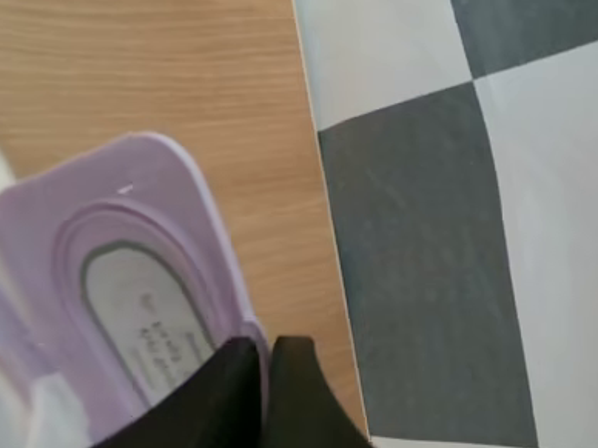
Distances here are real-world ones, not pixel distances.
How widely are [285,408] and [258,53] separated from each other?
18.3 cm

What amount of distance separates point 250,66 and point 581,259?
0.15m

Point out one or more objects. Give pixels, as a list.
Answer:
- purple lid (130, 288)

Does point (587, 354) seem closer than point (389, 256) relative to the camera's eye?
Yes

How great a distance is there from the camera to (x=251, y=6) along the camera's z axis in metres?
0.24

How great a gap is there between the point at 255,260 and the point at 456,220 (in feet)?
0.31

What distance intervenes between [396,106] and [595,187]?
3.90 inches

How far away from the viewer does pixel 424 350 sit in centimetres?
27.9

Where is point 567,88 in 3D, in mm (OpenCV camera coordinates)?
(102, -51, 218)

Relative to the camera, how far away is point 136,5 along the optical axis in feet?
0.70

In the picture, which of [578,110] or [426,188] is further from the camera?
[426,188]

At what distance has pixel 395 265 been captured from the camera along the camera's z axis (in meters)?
0.28

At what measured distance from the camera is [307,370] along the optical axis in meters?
0.10

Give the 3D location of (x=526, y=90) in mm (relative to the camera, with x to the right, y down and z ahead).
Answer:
(91, -54, 231)

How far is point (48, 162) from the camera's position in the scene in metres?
0.19

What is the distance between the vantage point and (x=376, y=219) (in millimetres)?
272

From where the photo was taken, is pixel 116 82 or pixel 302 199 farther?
pixel 302 199

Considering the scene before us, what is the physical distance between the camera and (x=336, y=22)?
0.28 metres
